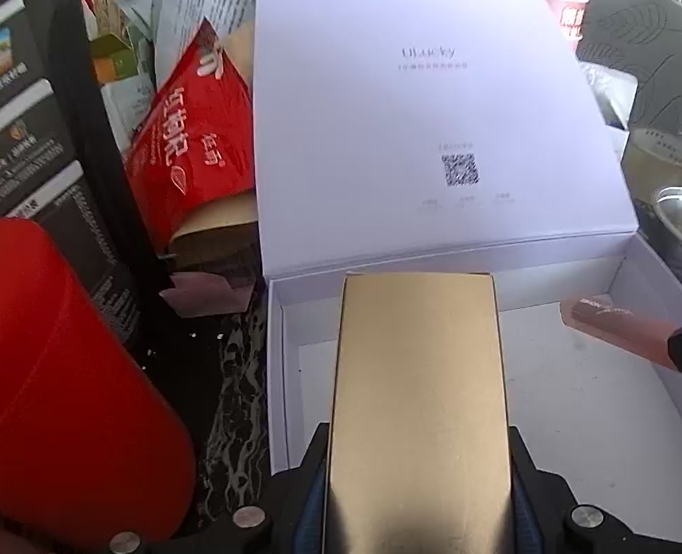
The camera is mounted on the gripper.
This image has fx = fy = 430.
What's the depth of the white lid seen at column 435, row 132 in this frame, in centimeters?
about 23.0 cm
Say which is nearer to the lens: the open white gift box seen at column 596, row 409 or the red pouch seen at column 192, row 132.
the open white gift box
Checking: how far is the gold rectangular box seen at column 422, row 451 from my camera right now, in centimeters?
about 9.2 cm
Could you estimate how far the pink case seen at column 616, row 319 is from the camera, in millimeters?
about 117 mm
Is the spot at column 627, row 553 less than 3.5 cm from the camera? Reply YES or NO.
NO
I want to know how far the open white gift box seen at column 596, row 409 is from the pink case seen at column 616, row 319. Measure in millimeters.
about 108 mm
